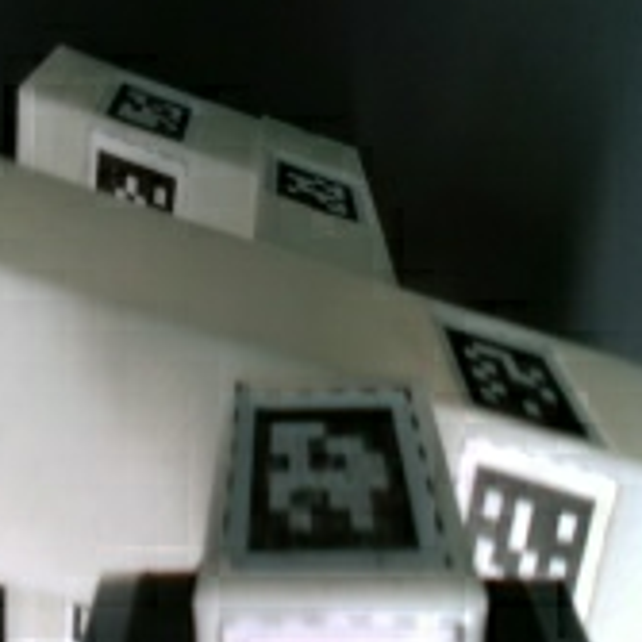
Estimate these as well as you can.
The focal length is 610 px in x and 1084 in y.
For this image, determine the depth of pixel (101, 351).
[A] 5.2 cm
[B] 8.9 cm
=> B
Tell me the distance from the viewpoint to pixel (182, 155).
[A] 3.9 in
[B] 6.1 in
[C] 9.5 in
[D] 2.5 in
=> B
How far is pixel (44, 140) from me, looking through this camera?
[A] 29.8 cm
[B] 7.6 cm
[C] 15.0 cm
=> C
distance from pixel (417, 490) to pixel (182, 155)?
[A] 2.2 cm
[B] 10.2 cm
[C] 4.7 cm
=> B
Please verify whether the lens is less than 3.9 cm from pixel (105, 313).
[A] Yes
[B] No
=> B
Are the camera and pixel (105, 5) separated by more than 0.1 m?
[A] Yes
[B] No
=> A
